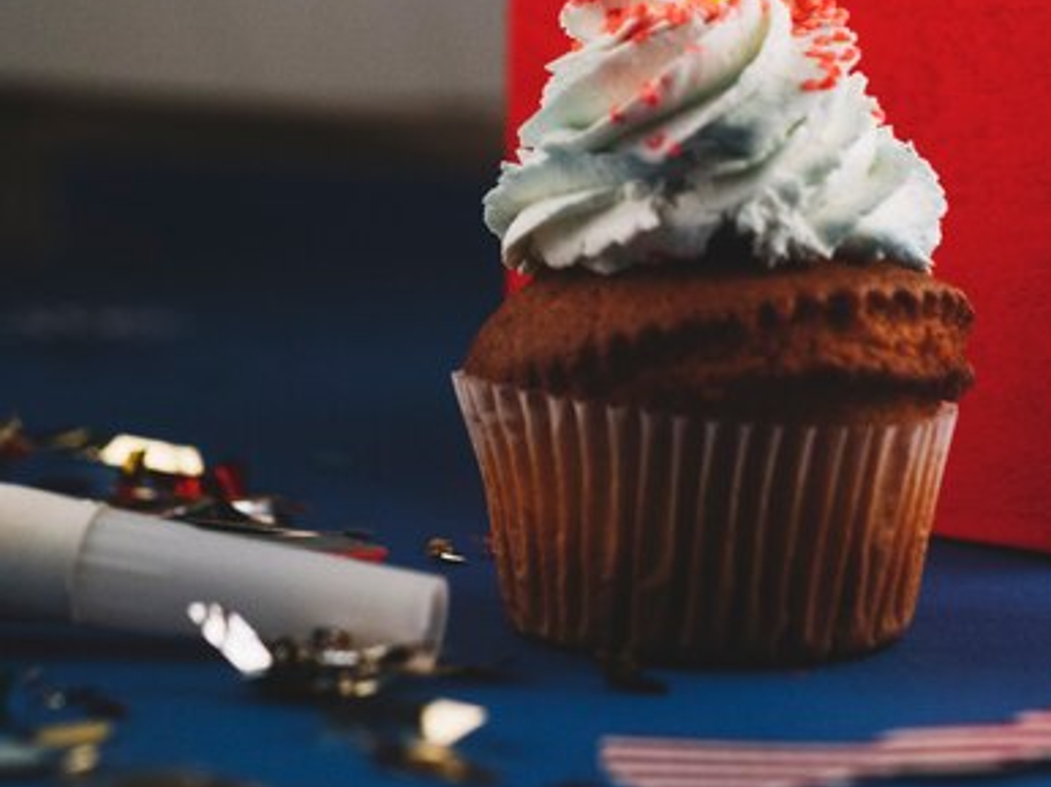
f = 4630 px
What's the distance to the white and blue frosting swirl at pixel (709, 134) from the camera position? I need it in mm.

595

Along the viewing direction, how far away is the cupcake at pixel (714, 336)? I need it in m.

0.588

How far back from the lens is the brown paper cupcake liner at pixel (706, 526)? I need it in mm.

590

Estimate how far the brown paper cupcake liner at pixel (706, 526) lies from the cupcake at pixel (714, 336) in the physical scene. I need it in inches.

1.0

